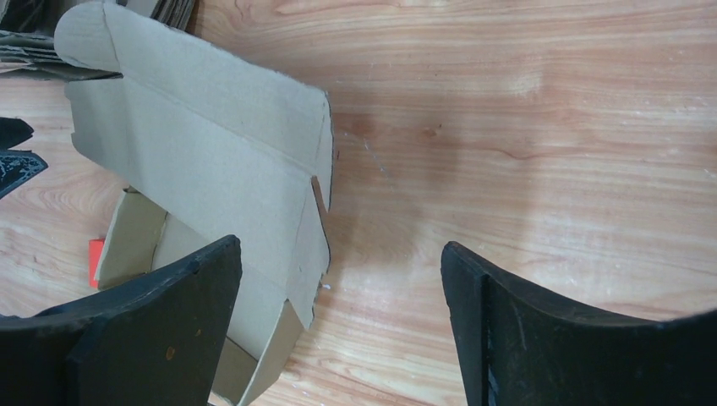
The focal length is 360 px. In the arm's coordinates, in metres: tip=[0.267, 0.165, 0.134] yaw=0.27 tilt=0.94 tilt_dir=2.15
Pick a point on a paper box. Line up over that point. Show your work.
Paper box: pixel (207, 127)
Where the gripper would land: (412, 225)
Gap right in the image ≈ -0.112 m
Gap up in the image ≈ 0.065 m
Image right, in the arm's axes = (cos(yaw), sin(yaw)) = (cos(0.27), sin(0.27)) = (0.964, 0.267)
Image up, in the arm's axes = (-sin(yaw), cos(yaw)) = (-0.267, 0.964)
Move = gap right × image right + gap up × image up = -0.112 × (0.964, 0.267) + 0.065 × (-0.267, 0.964) = (-0.125, 0.033) m
Target = tip + move = (0.267, 0.165) + (-0.125, 0.033) = (0.142, 0.198) m
Length of the move = √((-0.125)² + 0.033²) = 0.129 m
Lined up to begin with (within 0.02 m)? 0.129 ≥ 0.02, so no
